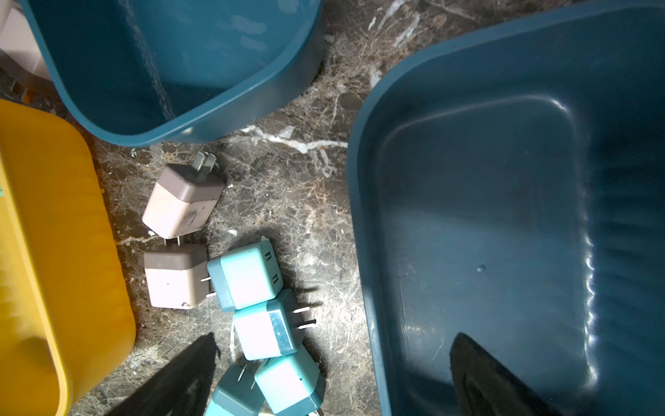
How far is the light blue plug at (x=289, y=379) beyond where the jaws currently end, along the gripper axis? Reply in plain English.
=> To be level with the light blue plug at (x=289, y=379), the gripper must still advance 4.4 cm.
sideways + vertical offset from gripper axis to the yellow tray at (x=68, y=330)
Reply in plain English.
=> The sideways and vertical offset from the gripper's axis to the yellow tray at (x=68, y=330) is 18.5 cm to the left and 5.5 cm down.
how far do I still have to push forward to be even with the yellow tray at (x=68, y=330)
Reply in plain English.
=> The approach depth from the fingertips to the yellow tray at (x=68, y=330) is about 4.8 cm.
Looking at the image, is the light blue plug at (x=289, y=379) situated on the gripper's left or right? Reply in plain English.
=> To grasp the light blue plug at (x=289, y=379), the jaws have to slide left.
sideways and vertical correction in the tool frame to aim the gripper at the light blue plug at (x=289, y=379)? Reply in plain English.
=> Aligning the claw with the light blue plug at (x=289, y=379) in gripper coordinates takes 3.1 cm to the left and 9.9 cm down.
